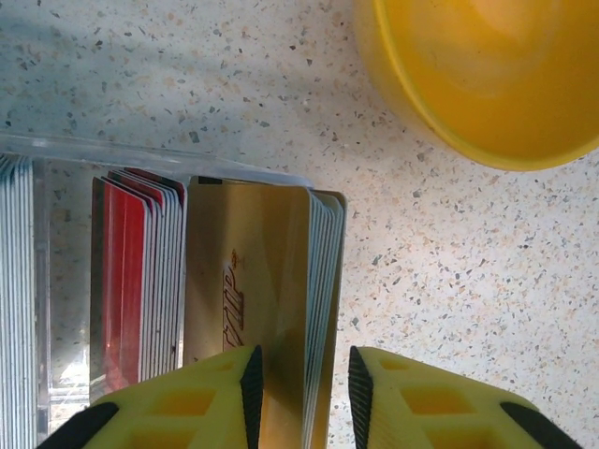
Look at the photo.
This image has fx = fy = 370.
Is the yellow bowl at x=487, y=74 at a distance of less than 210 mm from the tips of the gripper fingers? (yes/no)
Yes.

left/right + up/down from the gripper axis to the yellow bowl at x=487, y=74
Right 78 mm, up 63 mm.

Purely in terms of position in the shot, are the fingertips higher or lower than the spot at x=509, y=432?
Higher.

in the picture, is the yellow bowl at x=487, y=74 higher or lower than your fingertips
Higher.

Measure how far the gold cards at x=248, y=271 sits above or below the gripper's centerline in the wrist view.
Up 20 mm.

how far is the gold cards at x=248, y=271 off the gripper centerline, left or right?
Left 15 mm.

